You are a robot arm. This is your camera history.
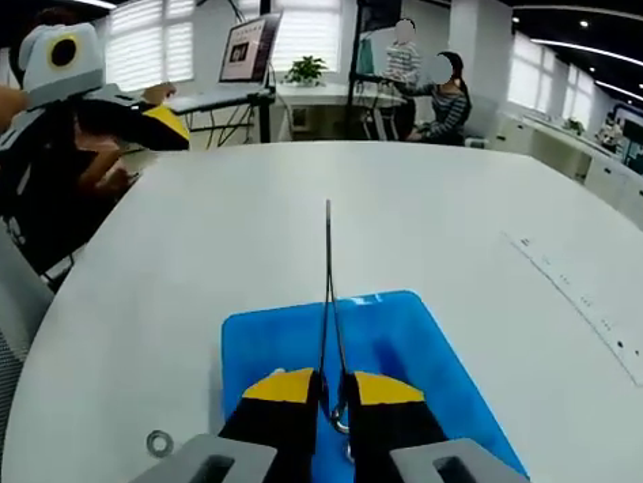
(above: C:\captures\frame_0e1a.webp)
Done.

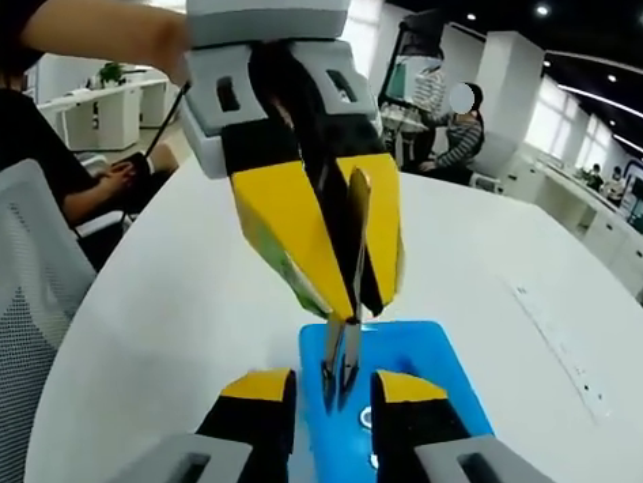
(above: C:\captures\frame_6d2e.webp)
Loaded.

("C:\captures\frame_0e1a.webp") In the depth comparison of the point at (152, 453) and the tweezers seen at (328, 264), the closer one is the point at (152, 453).
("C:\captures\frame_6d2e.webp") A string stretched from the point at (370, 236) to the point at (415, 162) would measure 241.1 cm.
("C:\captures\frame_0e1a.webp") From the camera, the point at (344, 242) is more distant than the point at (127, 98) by 14.4 cm.
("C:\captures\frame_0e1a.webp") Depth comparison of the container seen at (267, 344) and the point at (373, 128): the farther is the point at (373, 128).
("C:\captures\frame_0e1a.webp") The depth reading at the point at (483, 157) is 69.1 cm.
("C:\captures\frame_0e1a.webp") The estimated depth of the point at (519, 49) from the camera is 327.3 cm.
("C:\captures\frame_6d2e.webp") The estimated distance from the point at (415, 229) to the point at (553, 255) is 41.3 cm.
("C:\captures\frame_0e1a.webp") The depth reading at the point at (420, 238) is 32.8 cm.
